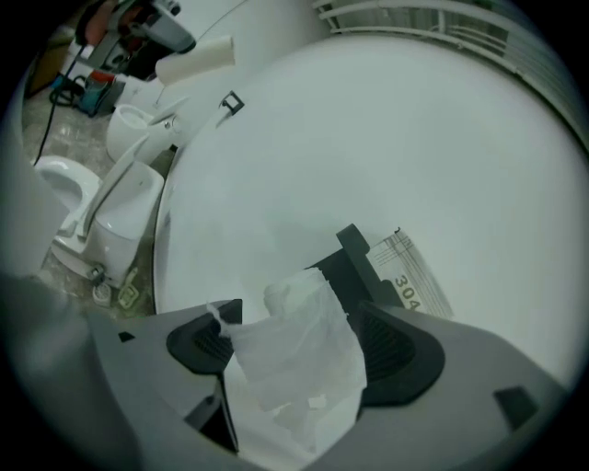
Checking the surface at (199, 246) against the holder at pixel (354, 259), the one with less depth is the holder at pixel (354, 259).
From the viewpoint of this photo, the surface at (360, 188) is 22 cm away.
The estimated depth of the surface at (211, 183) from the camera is 48 cm.
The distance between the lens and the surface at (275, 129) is 39 cm.
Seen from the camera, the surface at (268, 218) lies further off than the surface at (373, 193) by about 8 cm.
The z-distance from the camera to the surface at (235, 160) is 44 cm.
